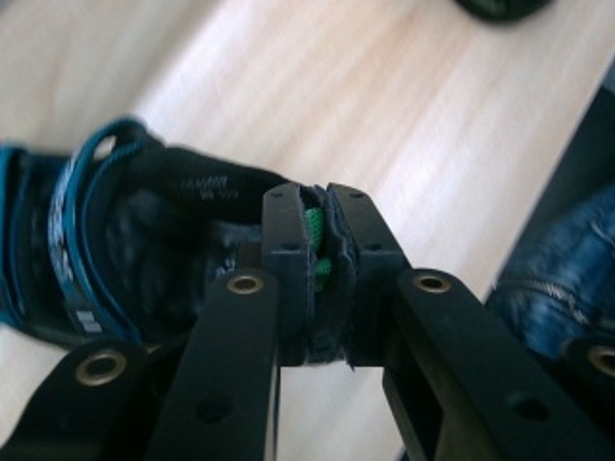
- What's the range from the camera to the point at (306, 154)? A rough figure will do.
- Depth: 223 millimeters.
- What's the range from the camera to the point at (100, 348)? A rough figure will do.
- Depth: 65 millimeters.
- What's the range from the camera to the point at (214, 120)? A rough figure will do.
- Depth: 215 millimeters.
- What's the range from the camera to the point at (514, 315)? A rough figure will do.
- Depth: 273 millimeters.
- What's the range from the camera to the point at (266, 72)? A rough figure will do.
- Depth: 225 millimeters.
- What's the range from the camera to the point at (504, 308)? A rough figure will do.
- Depth: 277 millimeters.
